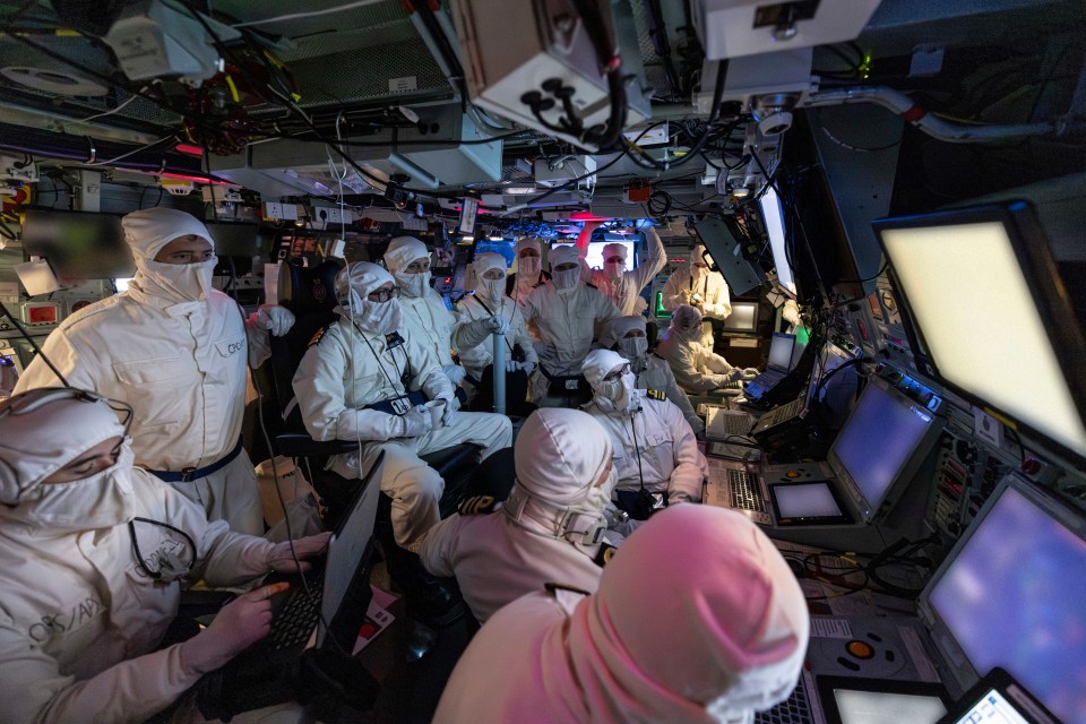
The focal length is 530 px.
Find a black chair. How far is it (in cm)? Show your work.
Position in the image: (329, 484)
Opposite edges: (282, 267), (448, 620)
Span in the image = √((448 - 282)² + (620 - 267)²) = 390 px
True span ≈ 107.6 cm
Distance = focal length · true span / span in the image = 530 · 107.6 / 390 = 146.2 cm
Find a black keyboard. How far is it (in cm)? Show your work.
Position in the image: (298, 614)
Opposite edges: (277, 649), (321, 570)
Span in the image = √((321 - 277)² + (649 - 570)²) = 90 px
True span ≈ 13.7 cm
Distance = focal length · true span / span in the image = 530 · 13.7 / 90 = 80.7 cm
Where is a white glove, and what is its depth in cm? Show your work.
Position in the image: (232, 629)
Opposite edges: (188, 665), (289, 584)
Span in the image = √((289 - 188)² + (665 - 584)²) = 129 px
True span ≈ 18.1 cm
Distance = focal length · true span / span in the image = 530 · 18.1 / 129 = 74.4 cm
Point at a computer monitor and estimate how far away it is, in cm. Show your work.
Position in the image: (881, 446)
Opposite edges: (860, 516), (903, 395)
Span in the image = √((903 - 860)² + (516 - 395)²) = 128 px
True span ≈ 24.9 cm
Distance = focal length · true span / span in the image = 530 · 24.9 / 128 = 103.1 cm
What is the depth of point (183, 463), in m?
1.149
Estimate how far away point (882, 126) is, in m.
1.085
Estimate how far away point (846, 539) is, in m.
0.957
